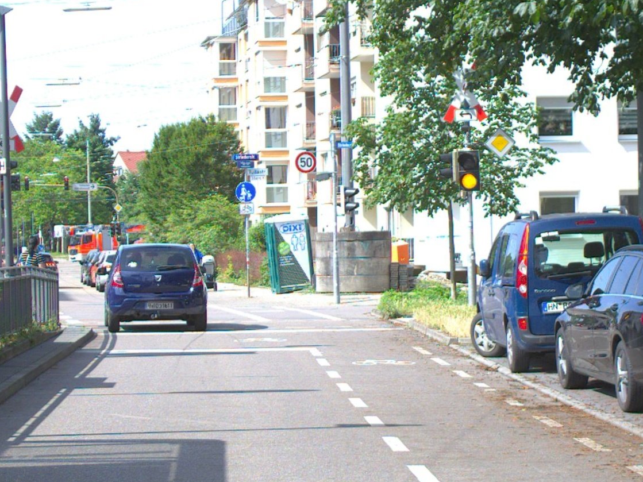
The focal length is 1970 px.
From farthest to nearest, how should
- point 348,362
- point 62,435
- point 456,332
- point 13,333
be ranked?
point 456,332 > point 348,362 > point 13,333 > point 62,435

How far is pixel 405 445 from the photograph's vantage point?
15.0m

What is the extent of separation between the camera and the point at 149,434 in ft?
51.6

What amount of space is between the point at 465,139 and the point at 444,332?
10.3 m

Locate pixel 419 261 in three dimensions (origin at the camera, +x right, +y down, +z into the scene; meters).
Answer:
(2.92, 0.61, 59.09)

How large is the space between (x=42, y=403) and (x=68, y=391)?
1559 mm

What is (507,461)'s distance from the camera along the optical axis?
14.0m

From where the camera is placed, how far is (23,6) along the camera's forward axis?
27045 millimetres

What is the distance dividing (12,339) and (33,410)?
15.5 ft

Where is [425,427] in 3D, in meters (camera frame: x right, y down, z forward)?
(0.87, 1.55, 16.53)

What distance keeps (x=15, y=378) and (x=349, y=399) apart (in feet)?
11.8

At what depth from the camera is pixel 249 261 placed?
77784 millimetres

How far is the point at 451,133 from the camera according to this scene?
134 ft

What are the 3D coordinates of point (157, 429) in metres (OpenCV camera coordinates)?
(-1.36, 1.55, 16.24)

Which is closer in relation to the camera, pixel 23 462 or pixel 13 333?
pixel 23 462

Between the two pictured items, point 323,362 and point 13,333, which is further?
point 323,362

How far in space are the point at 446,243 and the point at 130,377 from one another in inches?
1700

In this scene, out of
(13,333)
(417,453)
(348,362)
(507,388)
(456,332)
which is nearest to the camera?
(417,453)

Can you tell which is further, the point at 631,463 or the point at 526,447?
the point at 526,447

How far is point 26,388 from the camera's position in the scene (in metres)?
19.3

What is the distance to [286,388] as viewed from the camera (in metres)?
20.7

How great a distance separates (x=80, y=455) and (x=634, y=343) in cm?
580

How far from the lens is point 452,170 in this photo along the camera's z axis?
131 feet
